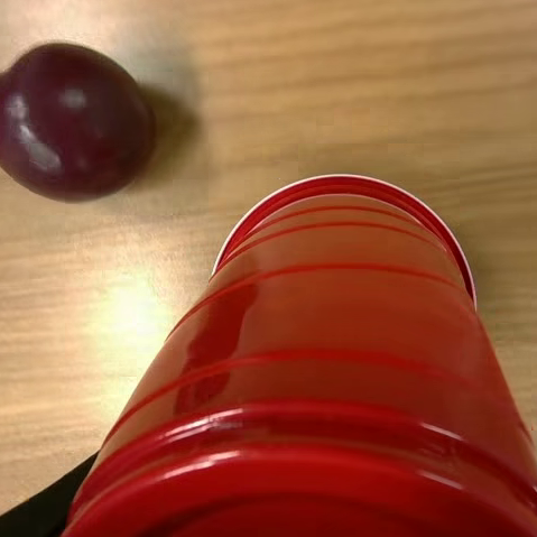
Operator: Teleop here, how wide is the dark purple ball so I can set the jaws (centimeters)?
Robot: 5.3
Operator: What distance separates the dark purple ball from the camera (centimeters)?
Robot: 13.5
